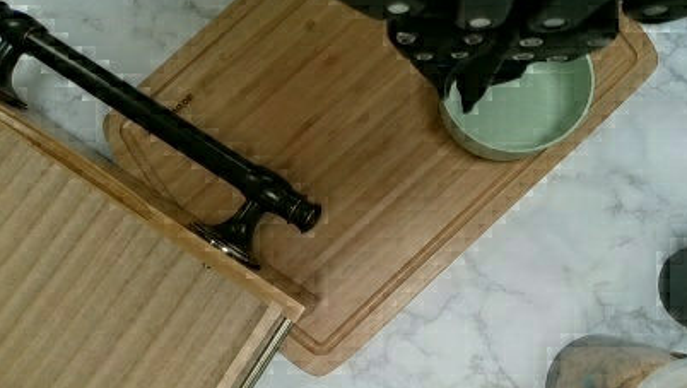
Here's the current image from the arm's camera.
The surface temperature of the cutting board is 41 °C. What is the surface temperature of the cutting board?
The cutting board's surface temperature is 41 °C.
What depth does the camera see the point near (x=534, y=111) at? No need to be exact. Reply in plain English.
Depth: 44 centimetres.
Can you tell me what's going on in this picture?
A black gripper is over a light green bowl on a wooden cutting board, with a wooden drawer with a handle at the left and a marbled surface underneath.
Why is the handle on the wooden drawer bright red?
It isn't red; it's black.
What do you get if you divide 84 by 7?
It's 12.
Given 20 centimetres, is the surface at (x=587, y=64) nearer the camera than that? Reply YES or NO.
NO
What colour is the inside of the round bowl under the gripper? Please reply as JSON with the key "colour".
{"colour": "light green"}
